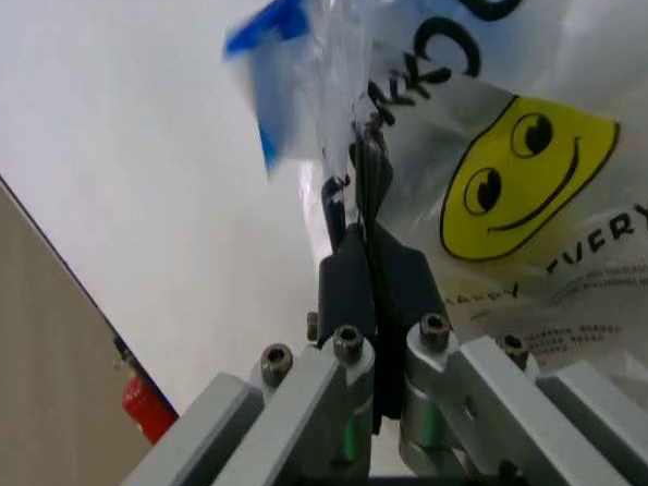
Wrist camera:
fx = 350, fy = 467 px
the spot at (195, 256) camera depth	536 millimeters.
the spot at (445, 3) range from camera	226 millimeters.
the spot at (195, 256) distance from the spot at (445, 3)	434 millimeters.
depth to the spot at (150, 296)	646 millimeters.
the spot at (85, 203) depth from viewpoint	615 millimeters.
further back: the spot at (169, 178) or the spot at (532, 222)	The spot at (169, 178).
